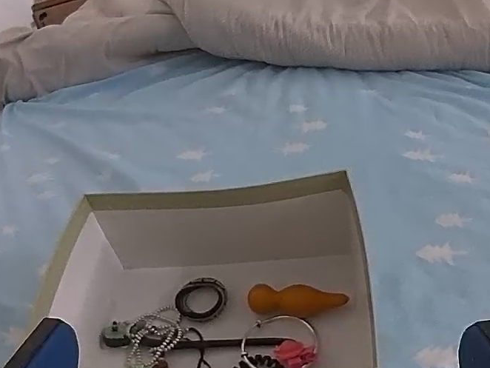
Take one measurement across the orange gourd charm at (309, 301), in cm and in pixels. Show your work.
Actual span ≈ 8.6 cm
Endpoints: (247, 297), (345, 304)
Span in pixels = √((345 - 247)² + (304 - 297)²) = 98 px
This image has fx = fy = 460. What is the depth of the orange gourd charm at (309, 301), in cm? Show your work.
Depth = focal length · actual span / span in pixels = 460 · 8.6 / 98 = 40.4 cm
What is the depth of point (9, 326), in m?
0.419
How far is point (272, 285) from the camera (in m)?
0.417
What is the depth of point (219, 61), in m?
0.798
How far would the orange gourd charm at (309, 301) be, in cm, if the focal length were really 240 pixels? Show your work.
Depth = focal length · actual span / span in pixels = 240 · 8.6 / 98 = 21.1 cm
